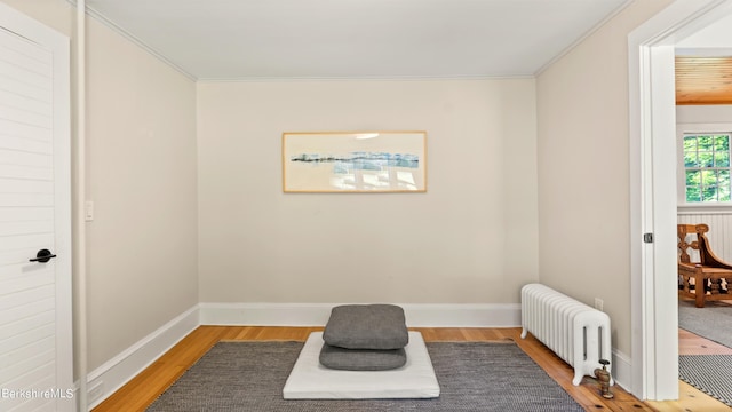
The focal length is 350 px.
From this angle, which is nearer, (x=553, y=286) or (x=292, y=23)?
(x=292, y=23)

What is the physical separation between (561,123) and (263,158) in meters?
2.76

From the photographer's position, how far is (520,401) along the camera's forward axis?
217 centimetres

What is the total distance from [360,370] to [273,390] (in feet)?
1.91

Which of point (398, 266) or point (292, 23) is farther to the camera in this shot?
point (398, 266)

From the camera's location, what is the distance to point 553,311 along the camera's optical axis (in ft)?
8.66

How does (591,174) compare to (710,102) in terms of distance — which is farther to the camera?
(710,102)

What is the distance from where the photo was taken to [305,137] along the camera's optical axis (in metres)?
3.51

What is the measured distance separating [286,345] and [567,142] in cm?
292

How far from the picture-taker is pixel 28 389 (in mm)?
1770

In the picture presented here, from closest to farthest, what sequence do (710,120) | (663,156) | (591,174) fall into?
(663,156) → (591,174) → (710,120)

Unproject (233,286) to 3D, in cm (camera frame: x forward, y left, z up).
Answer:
(356, 133, -81)

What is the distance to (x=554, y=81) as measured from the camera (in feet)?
10.3

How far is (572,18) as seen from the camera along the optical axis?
95.1 inches

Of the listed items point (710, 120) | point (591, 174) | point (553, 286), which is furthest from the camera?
point (710, 120)

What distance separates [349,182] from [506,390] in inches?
85.3

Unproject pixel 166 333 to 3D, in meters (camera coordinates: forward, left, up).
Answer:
(2.97, 1.68, -1.07)

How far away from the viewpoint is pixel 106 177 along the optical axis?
7.70 ft

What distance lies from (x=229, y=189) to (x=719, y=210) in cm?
635

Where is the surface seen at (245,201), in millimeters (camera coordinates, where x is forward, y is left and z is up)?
(3553, 1214, 40)

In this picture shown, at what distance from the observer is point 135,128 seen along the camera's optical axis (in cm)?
264

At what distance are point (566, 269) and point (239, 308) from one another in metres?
3.06

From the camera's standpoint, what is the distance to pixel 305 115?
3.54 meters
